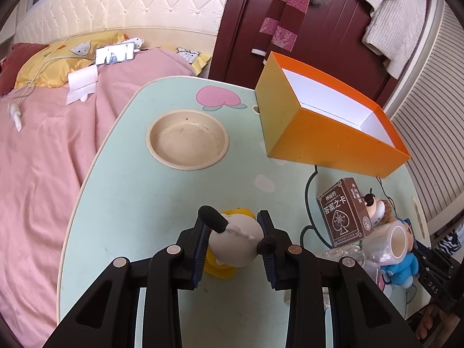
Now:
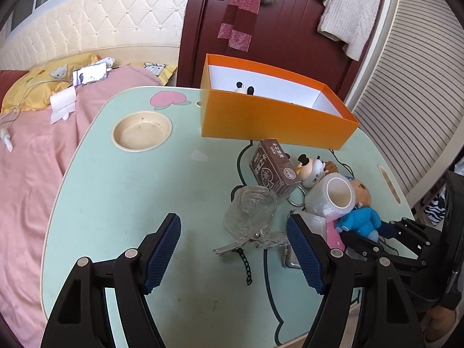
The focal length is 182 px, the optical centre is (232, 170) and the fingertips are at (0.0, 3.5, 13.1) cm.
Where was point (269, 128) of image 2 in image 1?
[339, 156]
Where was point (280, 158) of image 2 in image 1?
[359, 204]
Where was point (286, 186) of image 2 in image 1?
[363, 237]
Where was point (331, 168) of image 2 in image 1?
[388, 209]
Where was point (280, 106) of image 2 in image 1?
[356, 136]
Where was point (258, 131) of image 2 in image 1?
[328, 158]
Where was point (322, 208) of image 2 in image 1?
[381, 256]
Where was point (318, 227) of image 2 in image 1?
[373, 273]
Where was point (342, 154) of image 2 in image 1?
[386, 185]
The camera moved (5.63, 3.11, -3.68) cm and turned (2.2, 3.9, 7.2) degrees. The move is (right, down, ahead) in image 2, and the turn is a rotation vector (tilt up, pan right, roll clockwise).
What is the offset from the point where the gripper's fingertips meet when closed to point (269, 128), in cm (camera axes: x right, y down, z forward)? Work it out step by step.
In image 1: (339, 156)
Lens distortion: too large to triangulate
Depth ≈ 22.1 cm
Right of the camera = (x - centre x) · depth / focal length = (269 - 232) · 22.1 / 182 = 4.5 cm
Down from the camera = (y - centre y) · depth / focal length = (128 - 170) · 22.1 / 182 = -5.1 cm
From the fingertips = (right, down, depth) - fingertips = (4.5, -5.1, 22.1) - (0.0, 3.5, 13.1) = (4.5, -8.6, 9.0) cm
Between the fingers? no
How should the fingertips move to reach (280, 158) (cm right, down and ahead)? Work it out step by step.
In image 1: (359, 204)
Lens distortion: too large to triangulate
Depth ≈ 16.7 cm
Right of the camera = (x - centre x) · depth / focal length = (280 - 232) · 16.7 / 182 = 4.4 cm
Down from the camera = (y - centre y) · depth / focal length = (158 - 170) · 16.7 / 182 = -1.1 cm
From the fingertips = (right, down, depth) - fingertips = (4.4, -1.1, 16.7) - (0.0, 3.5, 13.1) = (4.4, -4.6, 3.6) cm
Between the fingers? no
